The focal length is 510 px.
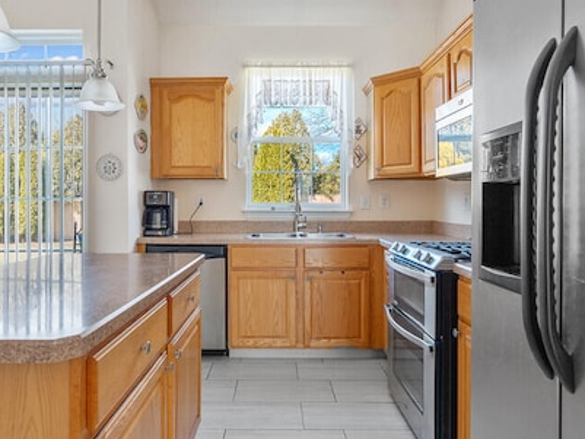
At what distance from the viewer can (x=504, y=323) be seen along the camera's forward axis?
1.22 meters

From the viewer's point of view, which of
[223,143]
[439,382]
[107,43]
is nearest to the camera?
[439,382]

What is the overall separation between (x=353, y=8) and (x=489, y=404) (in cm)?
371

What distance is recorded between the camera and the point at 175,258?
2.23 m

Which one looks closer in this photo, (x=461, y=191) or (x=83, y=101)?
(x=83, y=101)

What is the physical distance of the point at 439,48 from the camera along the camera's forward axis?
10.5ft

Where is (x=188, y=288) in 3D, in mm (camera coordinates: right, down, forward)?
(-432, 285, 2085)

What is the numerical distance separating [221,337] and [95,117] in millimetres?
1813

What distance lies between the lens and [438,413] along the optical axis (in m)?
2.20

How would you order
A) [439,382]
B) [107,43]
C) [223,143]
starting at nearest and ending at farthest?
[439,382] → [107,43] → [223,143]

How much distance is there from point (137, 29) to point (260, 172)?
1524 mm

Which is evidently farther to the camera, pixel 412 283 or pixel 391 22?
pixel 391 22

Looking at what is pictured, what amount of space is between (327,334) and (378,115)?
1.73m

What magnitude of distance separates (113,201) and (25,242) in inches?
26.1

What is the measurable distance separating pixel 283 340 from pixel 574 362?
2.98m

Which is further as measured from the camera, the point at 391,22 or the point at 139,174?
the point at 391,22

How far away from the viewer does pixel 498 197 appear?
1374 millimetres

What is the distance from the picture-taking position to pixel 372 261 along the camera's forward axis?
149 inches

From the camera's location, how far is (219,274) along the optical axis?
12.2ft

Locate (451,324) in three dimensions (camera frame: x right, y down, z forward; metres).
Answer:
(0.68, 0.45, 2.18)

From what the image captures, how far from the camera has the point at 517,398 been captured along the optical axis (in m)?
1.15

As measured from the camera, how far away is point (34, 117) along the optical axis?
339 cm

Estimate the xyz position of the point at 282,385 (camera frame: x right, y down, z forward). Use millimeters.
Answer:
(-67, 1057, 3206)
